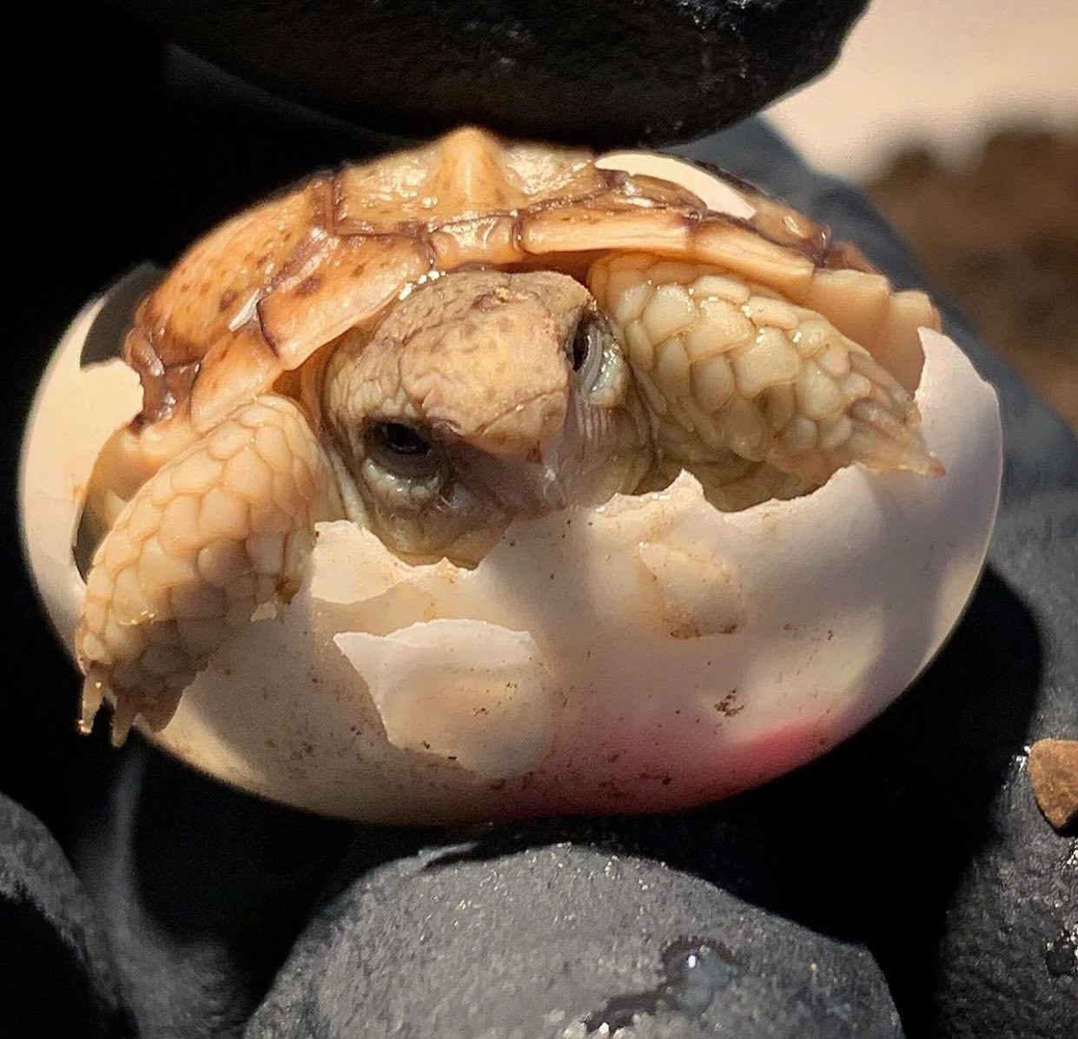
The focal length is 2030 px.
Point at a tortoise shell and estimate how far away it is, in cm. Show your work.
Pixel: (466, 224)
Edges: (143, 302), (920, 295)
Apparent size = sqrt((920 - 143)^2 + (302 - 295)^2) = 777 px
Actual size: about 3.7 cm
Distance from the camera = focal length * actual size / apparent size = 2030 * 3.7 / 777 = 9.7 cm
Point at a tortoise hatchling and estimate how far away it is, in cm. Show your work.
Pixel: (470, 380)
Edges: (95, 484), (922, 296)
Apparent size = sqrt((922 - 95)^2 + (484 - 296)^2) = 848 px
Actual size: about 3.9 cm
Distance from the camera = focal length * actual size / apparent size = 2030 * 3.9 / 848 = 9.3 cm
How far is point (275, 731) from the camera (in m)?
0.091
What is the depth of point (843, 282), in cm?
9.5
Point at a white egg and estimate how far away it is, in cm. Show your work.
Pixel: (563, 632)
Edges: (65, 639), (962, 601)
Apparent size = sqrt((962 - 65)^2 + (639 - 601)^2) = 898 px
Actual size: about 4.0 cm
Distance from the camera = focal length * actual size / apparent size = 2030 * 4.0 / 898 = 9.0 cm
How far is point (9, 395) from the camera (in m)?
0.125
